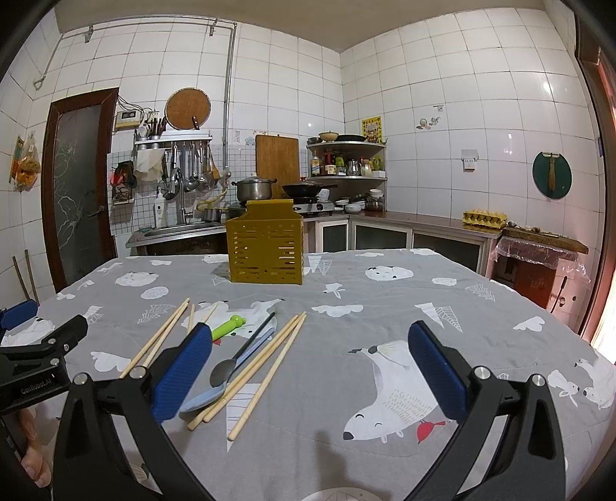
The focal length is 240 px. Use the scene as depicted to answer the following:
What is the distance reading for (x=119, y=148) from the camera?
1162 mm

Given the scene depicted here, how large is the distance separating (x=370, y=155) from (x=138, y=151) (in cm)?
200.0

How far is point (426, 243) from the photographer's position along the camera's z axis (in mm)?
1359

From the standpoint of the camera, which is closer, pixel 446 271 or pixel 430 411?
pixel 430 411

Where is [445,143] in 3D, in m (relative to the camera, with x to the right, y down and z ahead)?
(1.112, -0.891, 1.555)

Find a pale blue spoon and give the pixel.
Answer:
(204,399)

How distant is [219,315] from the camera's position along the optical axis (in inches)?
13.56

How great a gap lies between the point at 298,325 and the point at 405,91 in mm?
2292

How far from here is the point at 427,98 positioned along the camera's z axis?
154.5cm

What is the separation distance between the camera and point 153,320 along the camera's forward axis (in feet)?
1.01

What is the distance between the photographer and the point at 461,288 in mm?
408

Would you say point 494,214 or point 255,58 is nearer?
point 494,214

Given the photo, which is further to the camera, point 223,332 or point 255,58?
point 255,58

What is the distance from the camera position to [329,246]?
1.76 meters

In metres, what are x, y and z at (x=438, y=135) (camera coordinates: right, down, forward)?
(1.074, -0.977, 1.589)

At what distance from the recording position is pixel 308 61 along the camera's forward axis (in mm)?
1919

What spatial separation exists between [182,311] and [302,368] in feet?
0.75

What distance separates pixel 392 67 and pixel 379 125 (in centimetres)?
66.7
